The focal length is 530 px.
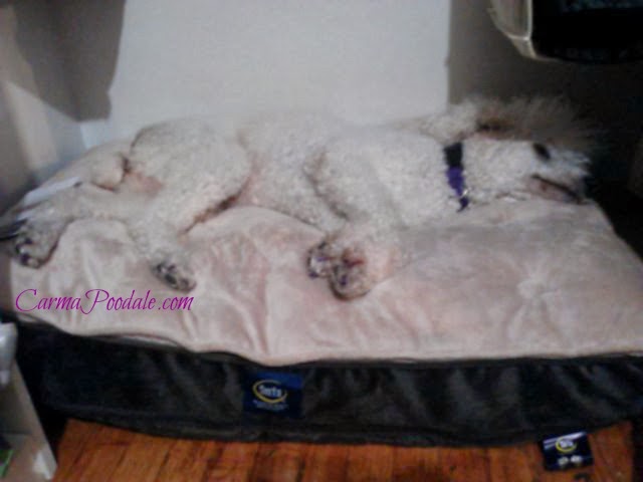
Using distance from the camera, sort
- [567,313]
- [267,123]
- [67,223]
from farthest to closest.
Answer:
[267,123]
[67,223]
[567,313]

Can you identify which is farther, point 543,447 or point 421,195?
point 421,195

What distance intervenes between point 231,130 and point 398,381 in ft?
2.83

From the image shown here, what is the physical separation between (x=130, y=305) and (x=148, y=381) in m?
0.16

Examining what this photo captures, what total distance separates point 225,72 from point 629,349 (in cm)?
132

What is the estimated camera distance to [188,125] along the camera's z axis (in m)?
1.44

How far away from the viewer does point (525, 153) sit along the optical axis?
132 centimetres

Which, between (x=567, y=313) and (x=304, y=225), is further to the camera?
(x=304, y=225)

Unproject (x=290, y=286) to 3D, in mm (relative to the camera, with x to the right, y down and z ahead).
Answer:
(-62, 92, 1063)

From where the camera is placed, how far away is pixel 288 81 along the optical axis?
1650mm

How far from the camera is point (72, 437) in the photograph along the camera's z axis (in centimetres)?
115

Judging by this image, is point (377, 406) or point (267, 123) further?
point (267, 123)

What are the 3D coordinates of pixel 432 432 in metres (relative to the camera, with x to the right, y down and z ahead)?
(0.23, 0.40, 1.09)

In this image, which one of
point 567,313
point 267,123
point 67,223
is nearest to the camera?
point 567,313

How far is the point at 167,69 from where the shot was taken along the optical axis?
1652 millimetres

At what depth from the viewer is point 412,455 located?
3.60 feet

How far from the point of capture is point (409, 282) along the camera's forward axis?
1.05 metres

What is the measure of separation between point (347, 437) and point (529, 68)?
1195 mm

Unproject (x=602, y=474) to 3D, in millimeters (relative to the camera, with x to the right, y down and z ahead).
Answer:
(562, 467, 1054)

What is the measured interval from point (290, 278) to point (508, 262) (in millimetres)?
454

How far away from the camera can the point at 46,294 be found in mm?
1069

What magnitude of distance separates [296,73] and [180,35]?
0.37 m

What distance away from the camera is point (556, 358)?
99cm
